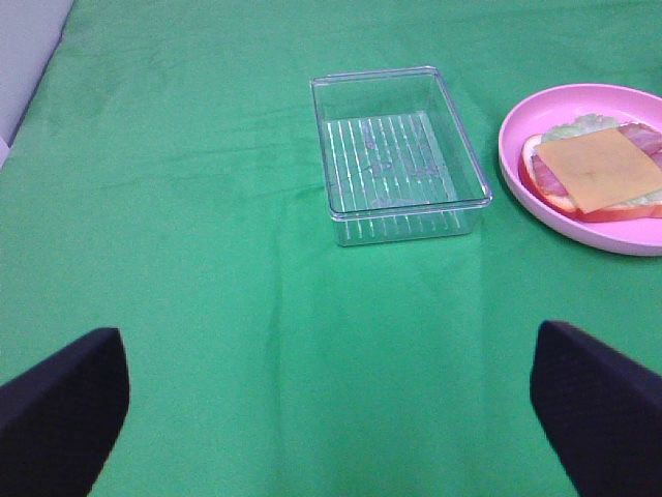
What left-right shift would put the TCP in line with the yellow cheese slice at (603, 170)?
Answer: 24.7 centimeters to the right
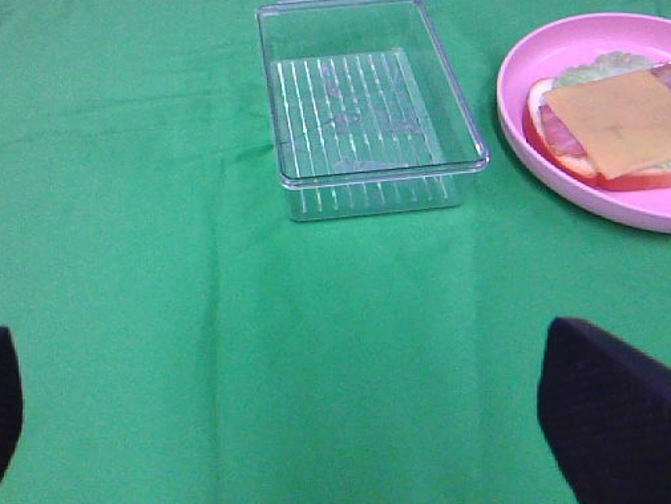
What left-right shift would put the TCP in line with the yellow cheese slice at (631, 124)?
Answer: 24.7 centimeters to the right
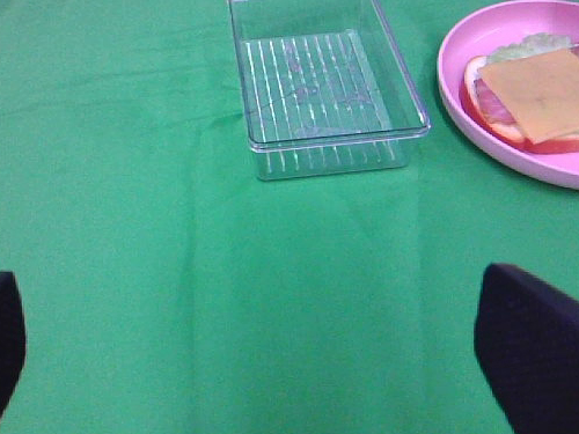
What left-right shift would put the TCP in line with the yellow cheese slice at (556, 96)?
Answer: 24.7 centimeters to the right
